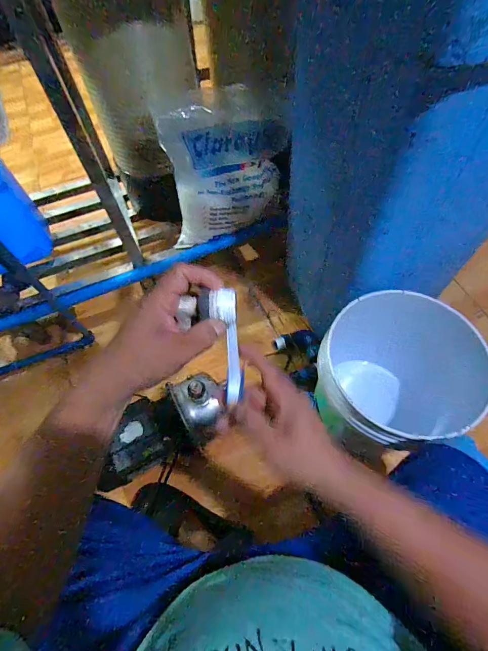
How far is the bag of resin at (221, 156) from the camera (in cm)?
83.5
